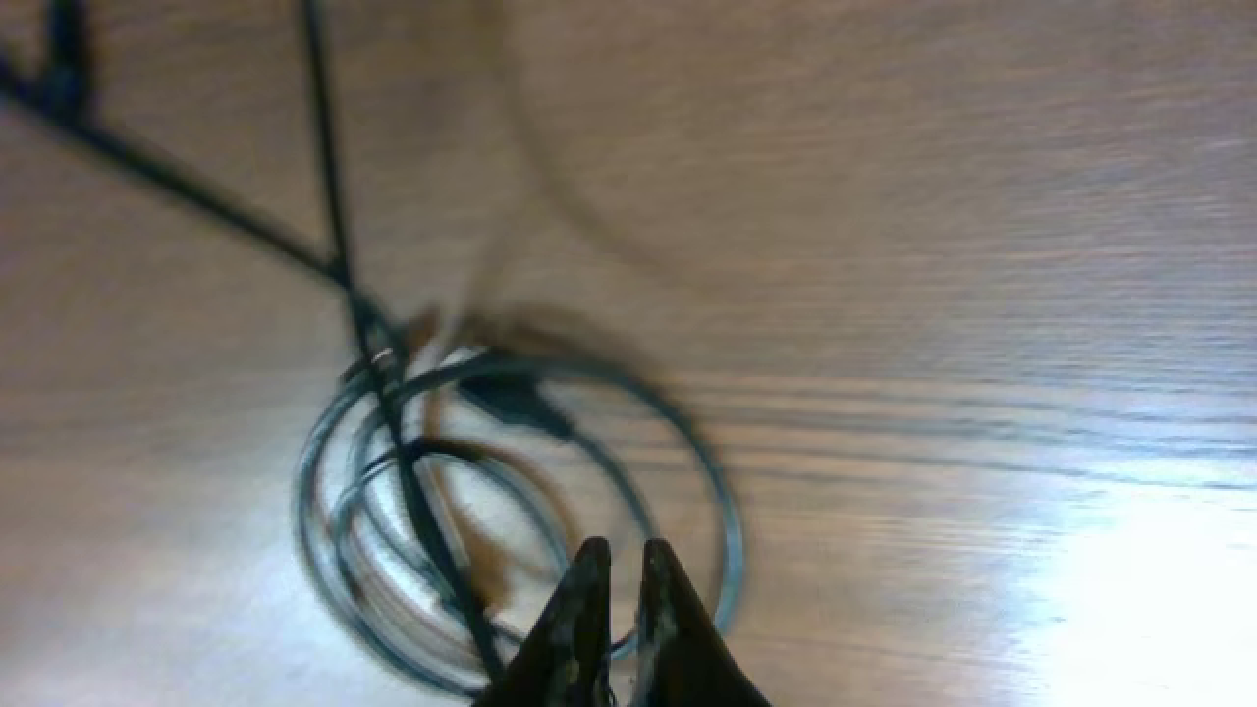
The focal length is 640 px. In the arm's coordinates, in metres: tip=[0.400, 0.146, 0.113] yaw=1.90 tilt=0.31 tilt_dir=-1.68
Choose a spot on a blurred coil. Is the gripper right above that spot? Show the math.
Blurred coil: pixel (376, 493)
Where the gripper would land: (731, 350)
Error right in the image ≈ -0.147 m
Error up in the image ≈ -0.077 m
Image right, in the arm's axes = (cos(yaw), sin(yaw)) = (cos(1.90), sin(1.90)) = (-0.323, 0.946)
Image up, in the arm's axes = (-sin(yaw), cos(yaw)) = (-0.946, -0.323)
Move = error right × image right + error up × image up = -0.147 × (-0.323, 0.946) + (-0.077) × (-0.946, -0.323) = (0.120, -0.114) m
Target = tip + move = (0.400, 0.146) + (0.120, -0.114) = (0.520, 0.032) m
Distance to move = √(0.120² + (-0.114)²) = 0.166 m
Lined up (within 0.02 m)? 0.166 ≥ 0.02, so no
